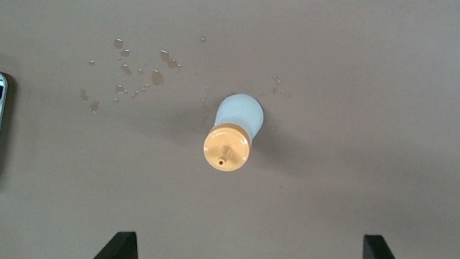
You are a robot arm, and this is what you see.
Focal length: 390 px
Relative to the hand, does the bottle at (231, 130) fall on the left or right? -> left
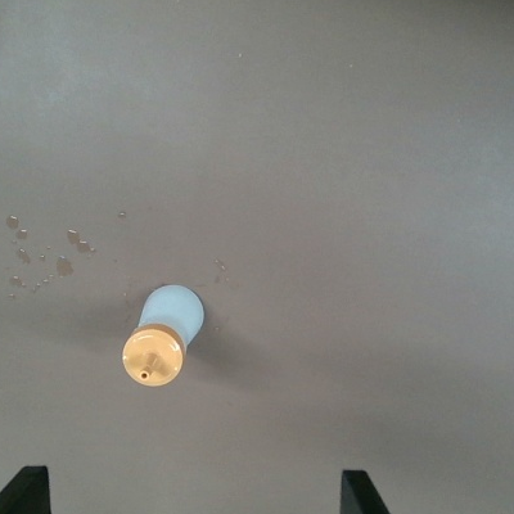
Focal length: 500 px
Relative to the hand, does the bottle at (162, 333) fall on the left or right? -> left
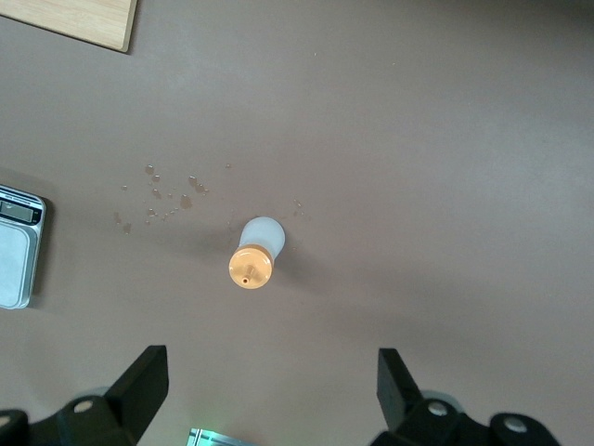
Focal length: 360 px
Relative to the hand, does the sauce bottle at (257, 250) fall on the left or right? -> left
